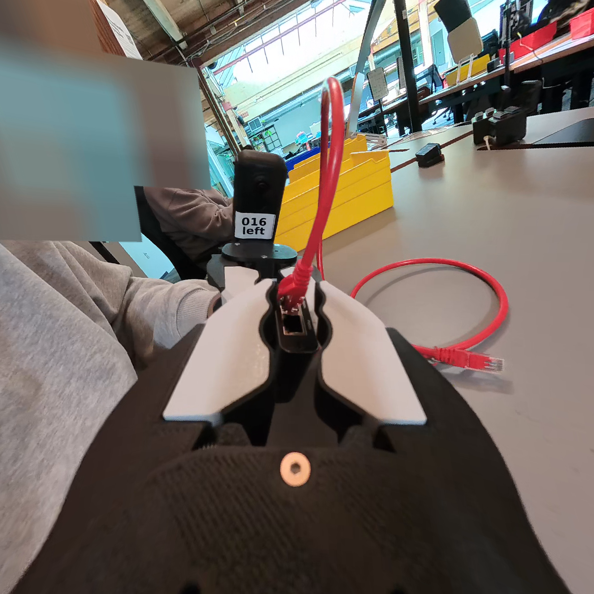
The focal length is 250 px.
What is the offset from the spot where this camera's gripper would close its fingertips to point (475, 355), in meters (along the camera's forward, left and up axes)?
(0.026, -0.123, -0.047)

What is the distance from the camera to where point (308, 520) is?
44mm

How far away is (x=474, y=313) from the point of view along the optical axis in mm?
219

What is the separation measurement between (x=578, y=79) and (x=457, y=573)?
2.749m

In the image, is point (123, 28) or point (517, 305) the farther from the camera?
point (123, 28)

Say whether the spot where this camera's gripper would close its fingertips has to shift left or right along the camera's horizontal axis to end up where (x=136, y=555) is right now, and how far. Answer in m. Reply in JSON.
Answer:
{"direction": "left", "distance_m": 0.025}

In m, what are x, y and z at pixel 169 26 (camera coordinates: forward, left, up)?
(3.952, 2.024, 4.286)

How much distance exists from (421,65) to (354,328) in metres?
6.861

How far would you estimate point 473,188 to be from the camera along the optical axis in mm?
417

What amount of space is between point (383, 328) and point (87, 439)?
26.3cm

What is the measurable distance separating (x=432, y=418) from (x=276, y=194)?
0.217m

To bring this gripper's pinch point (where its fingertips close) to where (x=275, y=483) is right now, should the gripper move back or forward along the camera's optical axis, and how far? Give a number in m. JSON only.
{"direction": "back", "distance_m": 0.097}

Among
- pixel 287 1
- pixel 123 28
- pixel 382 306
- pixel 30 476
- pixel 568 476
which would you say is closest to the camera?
pixel 568 476

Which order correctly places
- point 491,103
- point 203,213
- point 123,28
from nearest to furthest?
point 203,213
point 123,28
point 491,103

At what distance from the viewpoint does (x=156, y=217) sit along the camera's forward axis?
1.077 m

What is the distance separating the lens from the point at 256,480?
0.049 metres

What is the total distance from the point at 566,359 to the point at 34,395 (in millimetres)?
390

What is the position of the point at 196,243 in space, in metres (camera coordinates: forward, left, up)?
(1.098, 0.441, 0.235)

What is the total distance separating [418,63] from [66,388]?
698.5cm

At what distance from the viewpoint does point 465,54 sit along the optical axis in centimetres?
199.7

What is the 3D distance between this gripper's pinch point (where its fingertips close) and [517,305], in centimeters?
19.5

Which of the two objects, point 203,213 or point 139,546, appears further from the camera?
point 203,213

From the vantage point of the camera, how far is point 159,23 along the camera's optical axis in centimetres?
404.9

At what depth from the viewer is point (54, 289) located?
0.254 metres

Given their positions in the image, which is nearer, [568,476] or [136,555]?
[136,555]

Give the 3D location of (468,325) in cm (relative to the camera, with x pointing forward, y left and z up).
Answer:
(21.2, -14.6, -2.4)

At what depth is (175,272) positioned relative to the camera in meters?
3.874
